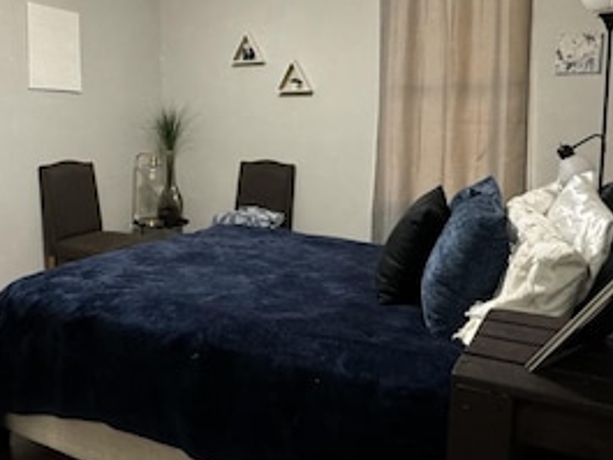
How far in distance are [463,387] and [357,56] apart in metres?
3.17

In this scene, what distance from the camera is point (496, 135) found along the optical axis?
142 inches

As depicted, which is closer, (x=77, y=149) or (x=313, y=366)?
(x=313, y=366)

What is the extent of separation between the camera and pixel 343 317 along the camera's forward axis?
1884 mm

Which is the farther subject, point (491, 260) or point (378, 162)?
point (378, 162)

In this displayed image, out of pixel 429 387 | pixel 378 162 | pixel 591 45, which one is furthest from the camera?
pixel 378 162

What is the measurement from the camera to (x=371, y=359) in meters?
1.60

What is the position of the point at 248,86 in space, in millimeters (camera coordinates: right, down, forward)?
(-470, -1152, 4325)

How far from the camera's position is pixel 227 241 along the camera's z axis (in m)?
3.05

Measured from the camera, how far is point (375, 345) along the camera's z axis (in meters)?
1.66

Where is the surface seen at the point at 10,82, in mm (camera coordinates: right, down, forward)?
(-1871, -947, 3358)

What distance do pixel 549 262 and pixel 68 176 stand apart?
10.7 ft

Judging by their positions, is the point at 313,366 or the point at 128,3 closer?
the point at 313,366

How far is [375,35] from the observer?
386 cm

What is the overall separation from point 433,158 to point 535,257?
7.64 ft

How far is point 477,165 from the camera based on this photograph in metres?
3.68

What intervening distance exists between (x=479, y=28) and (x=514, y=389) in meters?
2.96

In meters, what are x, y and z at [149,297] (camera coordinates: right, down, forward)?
(-0.57, 0.22, 2.02)

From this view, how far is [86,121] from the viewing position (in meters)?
3.97

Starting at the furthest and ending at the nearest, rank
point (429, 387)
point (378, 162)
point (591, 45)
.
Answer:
1. point (378, 162)
2. point (591, 45)
3. point (429, 387)

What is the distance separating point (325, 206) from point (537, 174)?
1451mm

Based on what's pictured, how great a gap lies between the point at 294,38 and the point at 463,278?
2.91 meters

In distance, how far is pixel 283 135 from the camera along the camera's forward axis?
429cm
